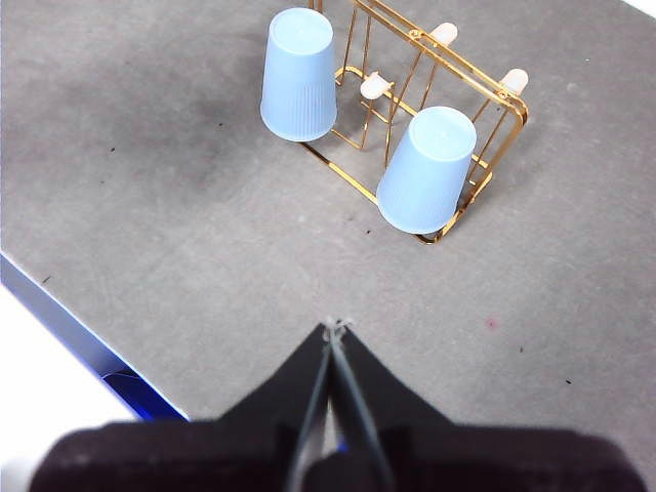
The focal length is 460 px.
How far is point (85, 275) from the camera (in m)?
0.461
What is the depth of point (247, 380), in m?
0.439
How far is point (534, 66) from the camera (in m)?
0.607
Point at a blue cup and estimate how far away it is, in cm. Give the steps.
Location: (299, 99)
Endpoints: (264, 74), (333, 74)
Size in the image = 333 - 264 = 69 px
Real size ≈ 6.3 cm
Distance = focal length × real size / size in the image = 460 × 6.3 / 69 = 42.0 cm
